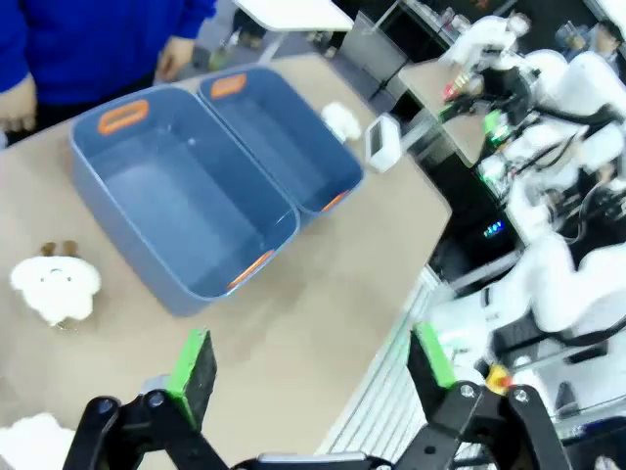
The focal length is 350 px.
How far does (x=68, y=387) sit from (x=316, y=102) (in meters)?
0.775

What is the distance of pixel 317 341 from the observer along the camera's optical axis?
51.5cm

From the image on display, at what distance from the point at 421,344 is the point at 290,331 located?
0.386m

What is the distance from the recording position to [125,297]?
0.381 metres

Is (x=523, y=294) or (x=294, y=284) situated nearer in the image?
(x=294, y=284)

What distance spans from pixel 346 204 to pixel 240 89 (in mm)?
303

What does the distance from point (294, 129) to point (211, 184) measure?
0.209 metres

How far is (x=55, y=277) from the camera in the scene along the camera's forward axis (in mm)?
312

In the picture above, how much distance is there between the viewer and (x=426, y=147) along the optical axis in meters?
2.203

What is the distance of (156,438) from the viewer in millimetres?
86

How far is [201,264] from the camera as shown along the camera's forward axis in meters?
0.459

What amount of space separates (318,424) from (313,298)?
0.630 ft

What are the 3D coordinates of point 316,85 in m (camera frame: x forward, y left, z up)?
(0.858, 0.009, 0.440)

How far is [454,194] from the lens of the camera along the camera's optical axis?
2.006 meters

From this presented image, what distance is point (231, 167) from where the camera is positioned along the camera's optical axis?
0.494 m

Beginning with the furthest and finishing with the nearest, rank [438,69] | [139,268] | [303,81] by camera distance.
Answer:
[438,69]
[303,81]
[139,268]

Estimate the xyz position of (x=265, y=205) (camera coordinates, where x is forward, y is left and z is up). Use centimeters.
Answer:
(49.9, 7.8, 6.9)

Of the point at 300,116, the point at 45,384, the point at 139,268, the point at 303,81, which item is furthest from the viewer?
the point at 303,81

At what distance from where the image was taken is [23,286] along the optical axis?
0.978 feet

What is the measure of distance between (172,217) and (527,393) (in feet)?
1.541

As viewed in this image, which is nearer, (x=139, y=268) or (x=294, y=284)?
(x=139, y=268)

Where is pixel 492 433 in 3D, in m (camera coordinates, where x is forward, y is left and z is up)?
(0.093, -0.055, -0.057)

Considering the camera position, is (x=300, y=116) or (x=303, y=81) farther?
(x=303, y=81)
